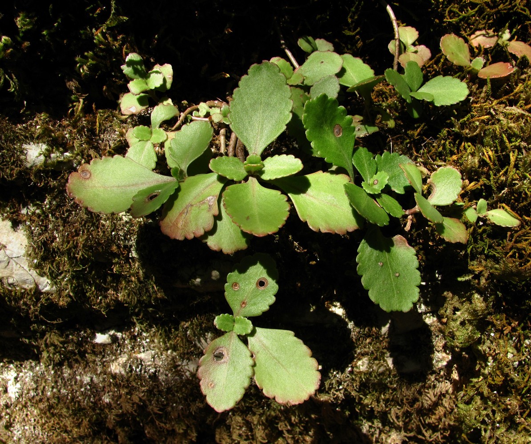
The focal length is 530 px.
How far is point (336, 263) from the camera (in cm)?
30.0
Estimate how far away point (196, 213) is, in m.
0.254
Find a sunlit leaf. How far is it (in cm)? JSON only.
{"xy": [260, 107], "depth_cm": 26.3}
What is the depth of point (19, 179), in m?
0.297
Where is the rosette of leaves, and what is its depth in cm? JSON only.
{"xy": [255, 345], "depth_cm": 27.1}
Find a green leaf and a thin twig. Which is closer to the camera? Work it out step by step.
Green leaf: at (111, 183), depth ≈ 26.1 cm
Thin twig: at (196, 107), depth ≈ 29.2 cm
Comparison: 26.1 < 29.2
Closer to the camera: green leaf
